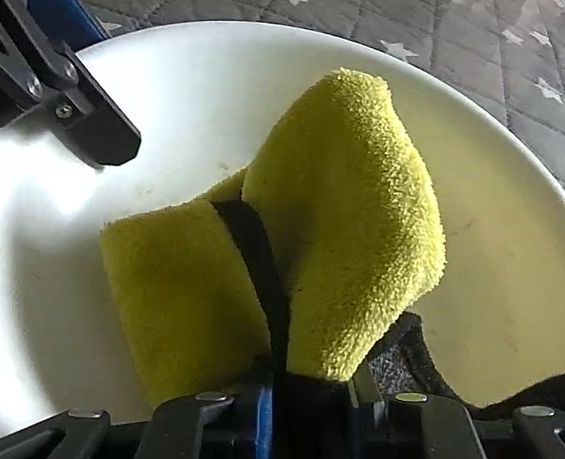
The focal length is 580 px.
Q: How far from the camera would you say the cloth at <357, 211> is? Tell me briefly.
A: About 13.6 cm.
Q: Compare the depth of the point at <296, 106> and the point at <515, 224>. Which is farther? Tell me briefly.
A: The point at <515, 224> lies farther out.
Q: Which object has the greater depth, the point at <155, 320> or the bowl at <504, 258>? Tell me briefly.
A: I'd go with the bowl at <504, 258>.
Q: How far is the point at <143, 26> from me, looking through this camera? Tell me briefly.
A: It's 29.1 cm away.
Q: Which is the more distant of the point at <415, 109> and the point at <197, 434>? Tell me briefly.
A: The point at <415, 109>, by depth.
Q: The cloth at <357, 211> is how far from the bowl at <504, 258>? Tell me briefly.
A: The distance is about 10.9 cm.
